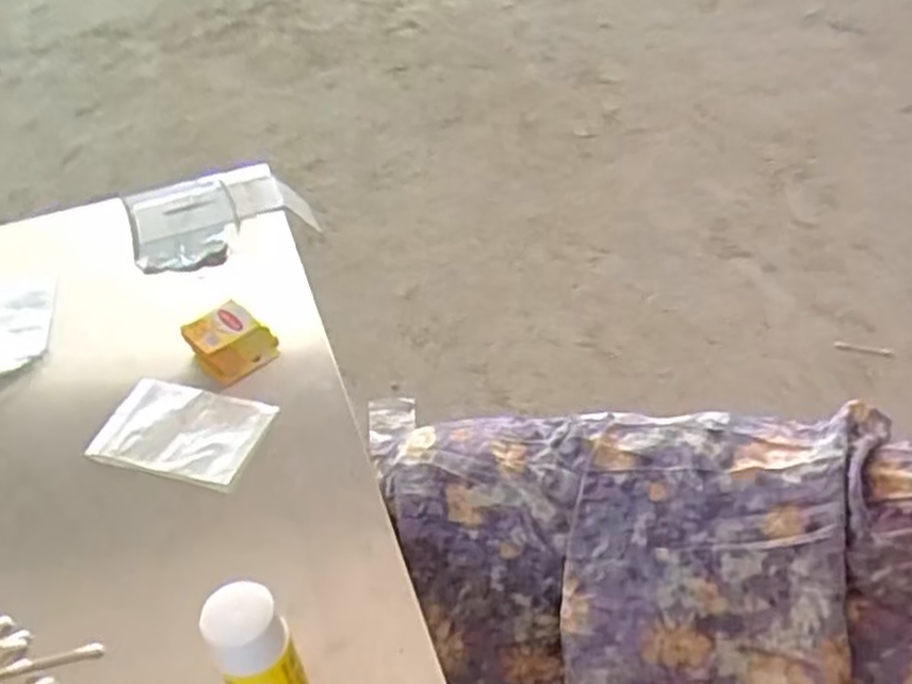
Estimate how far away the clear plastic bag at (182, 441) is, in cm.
51.9
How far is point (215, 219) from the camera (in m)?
0.70
